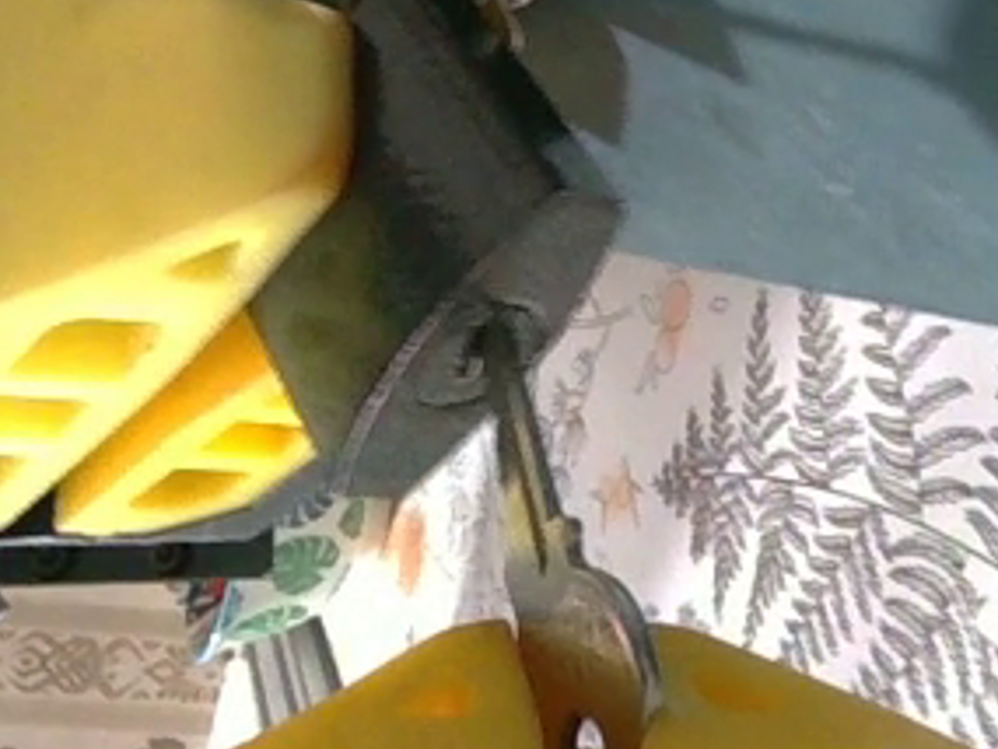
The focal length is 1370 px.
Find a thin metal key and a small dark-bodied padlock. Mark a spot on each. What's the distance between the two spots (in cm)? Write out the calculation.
Thin metal key: at (583, 631), depth ≈ 8.3 cm
Small dark-bodied padlock: at (470, 211), depth ≈ 9.5 cm
Offset across the image ≈ 2.6 cm
Depth offset = 9.5 - 8.3 = 1.2 cm
Total distance = √(offset across the image² + depth offset²) = √(2.6² + 1.2²) = 2.9 cm
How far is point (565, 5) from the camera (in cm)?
10.4
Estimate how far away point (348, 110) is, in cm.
10.6
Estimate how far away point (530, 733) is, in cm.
7.5
